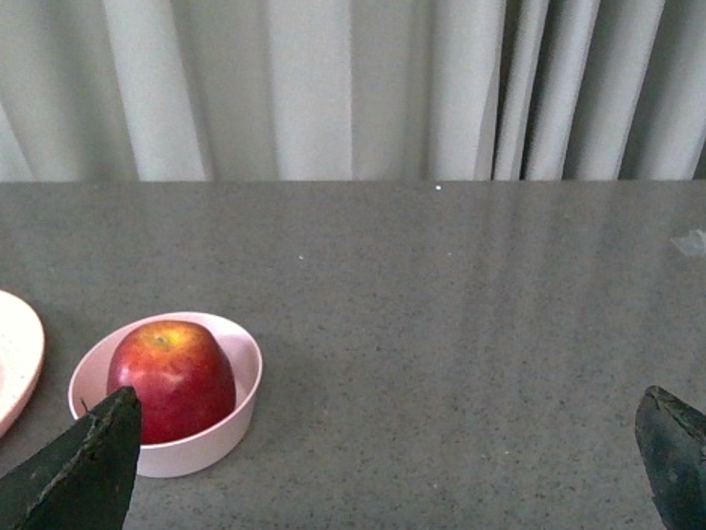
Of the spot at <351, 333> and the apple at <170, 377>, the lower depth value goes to the apple at <170, 377>.
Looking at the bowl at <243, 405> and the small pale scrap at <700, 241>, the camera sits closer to the bowl.
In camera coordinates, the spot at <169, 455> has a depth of 13.7 inches.
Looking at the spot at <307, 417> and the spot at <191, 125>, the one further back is the spot at <191, 125>.
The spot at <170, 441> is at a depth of 13.8 inches.
